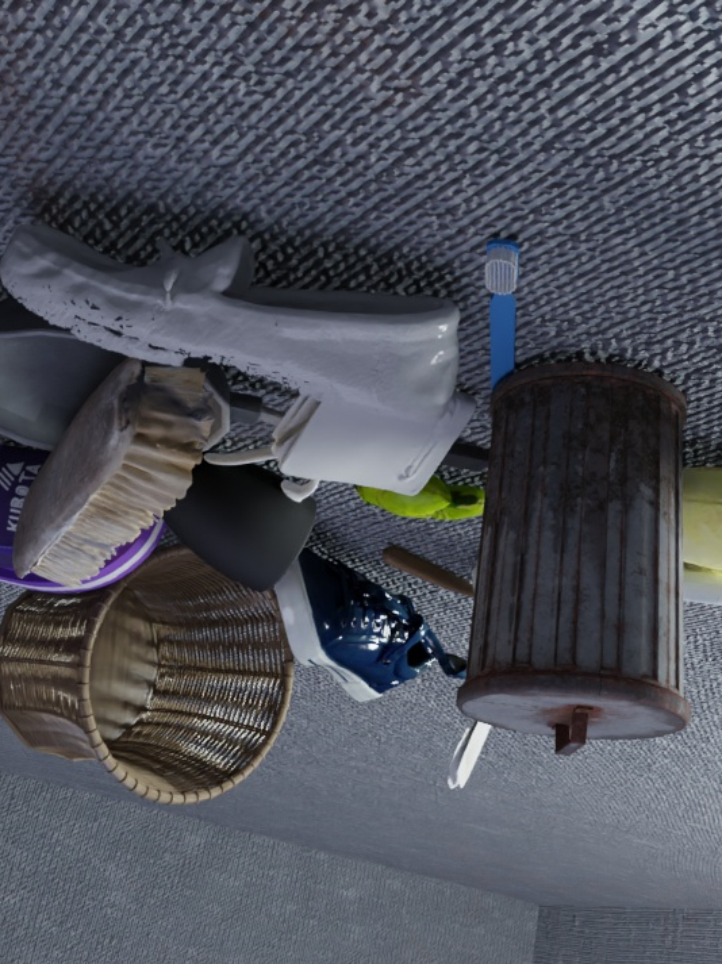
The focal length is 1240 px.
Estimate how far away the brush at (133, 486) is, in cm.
77.2
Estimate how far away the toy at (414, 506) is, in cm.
89.5
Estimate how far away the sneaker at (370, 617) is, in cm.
111.6
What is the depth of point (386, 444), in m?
0.749
